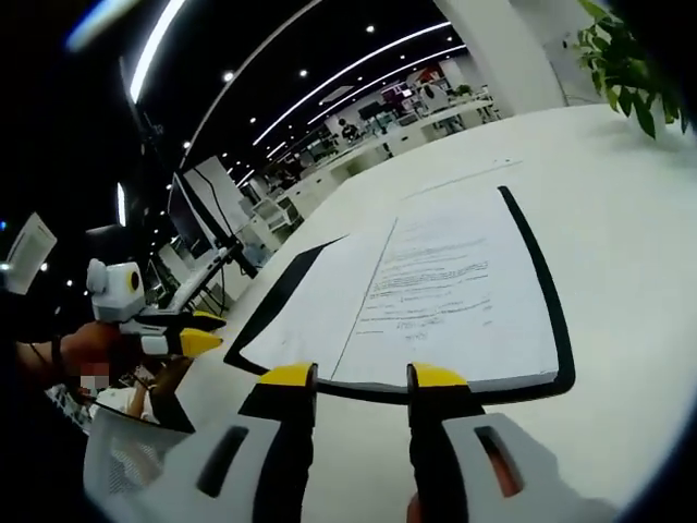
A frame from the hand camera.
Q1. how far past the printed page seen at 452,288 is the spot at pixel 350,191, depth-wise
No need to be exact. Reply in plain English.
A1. The spot at pixel 350,191 is 0.66 metres farther back.

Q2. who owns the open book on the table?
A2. i can't tell who owns it from the photo.

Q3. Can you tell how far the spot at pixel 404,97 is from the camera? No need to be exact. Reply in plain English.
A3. Close to 3.87 metres.

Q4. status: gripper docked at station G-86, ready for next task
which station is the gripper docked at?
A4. station G-86

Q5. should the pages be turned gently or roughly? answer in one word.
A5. gently

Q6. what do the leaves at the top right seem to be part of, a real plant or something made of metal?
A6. plant material, or a lookalike

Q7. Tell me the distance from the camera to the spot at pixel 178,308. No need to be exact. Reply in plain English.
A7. Close to 0.42 metres.

